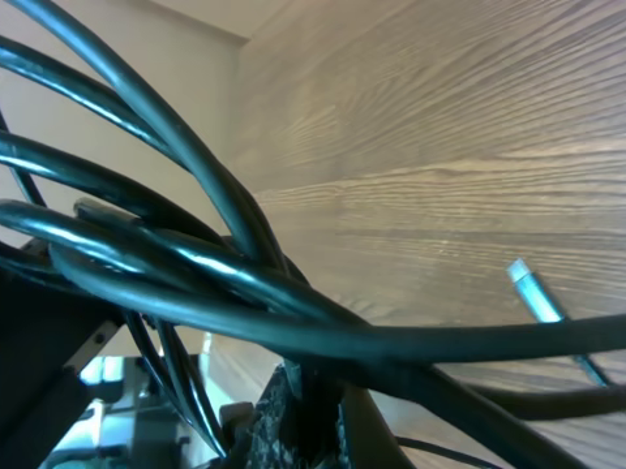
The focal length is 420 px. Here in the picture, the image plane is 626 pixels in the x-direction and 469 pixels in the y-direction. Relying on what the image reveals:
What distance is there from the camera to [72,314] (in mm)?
195

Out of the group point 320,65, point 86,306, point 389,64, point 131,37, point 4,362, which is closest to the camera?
point 4,362

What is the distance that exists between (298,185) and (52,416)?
562mm

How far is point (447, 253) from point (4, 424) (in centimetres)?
36.8

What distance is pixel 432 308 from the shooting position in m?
0.435

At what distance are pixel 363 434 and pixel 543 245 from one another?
33.3 centimetres

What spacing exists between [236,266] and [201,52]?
105.7 centimetres

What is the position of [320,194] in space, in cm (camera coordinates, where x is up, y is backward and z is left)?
(6.1, -64.8, -1.2)

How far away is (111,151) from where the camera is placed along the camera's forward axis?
36.12 inches

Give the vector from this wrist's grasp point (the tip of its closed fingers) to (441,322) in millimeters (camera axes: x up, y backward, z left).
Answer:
(-55, -329, -126)

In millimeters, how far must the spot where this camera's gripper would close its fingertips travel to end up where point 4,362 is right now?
146

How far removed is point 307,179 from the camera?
0.689 m

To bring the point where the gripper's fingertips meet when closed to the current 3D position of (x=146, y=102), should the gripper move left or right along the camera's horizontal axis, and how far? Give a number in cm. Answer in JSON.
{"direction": "left", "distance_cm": 3.8}

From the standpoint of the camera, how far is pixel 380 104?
544 mm

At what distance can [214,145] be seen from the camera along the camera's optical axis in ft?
3.365

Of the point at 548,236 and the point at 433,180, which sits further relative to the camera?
the point at 433,180

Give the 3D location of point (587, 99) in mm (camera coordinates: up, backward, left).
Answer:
(106, -321, -216)

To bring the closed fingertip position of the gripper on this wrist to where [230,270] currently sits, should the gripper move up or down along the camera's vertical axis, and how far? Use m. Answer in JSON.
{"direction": "up", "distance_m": 0.027}

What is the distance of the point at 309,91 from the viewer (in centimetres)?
71.1

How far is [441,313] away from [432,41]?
1.004ft

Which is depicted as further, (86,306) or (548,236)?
(548,236)

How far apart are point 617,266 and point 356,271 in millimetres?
306

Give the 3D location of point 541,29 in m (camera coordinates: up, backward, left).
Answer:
(0.181, -0.361, -0.202)

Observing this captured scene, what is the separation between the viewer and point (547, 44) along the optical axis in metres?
0.355

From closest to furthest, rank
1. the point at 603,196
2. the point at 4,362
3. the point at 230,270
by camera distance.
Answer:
the point at 230,270 < the point at 4,362 < the point at 603,196

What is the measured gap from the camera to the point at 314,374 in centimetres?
7.9
